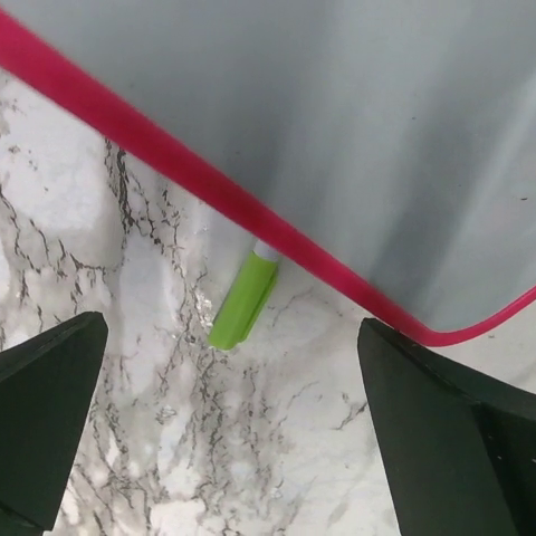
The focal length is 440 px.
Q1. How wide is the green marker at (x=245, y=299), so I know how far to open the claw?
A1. 1.5 cm.

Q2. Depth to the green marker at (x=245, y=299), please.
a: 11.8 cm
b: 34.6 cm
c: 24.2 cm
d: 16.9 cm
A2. d

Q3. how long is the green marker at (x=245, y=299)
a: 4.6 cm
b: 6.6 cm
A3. a

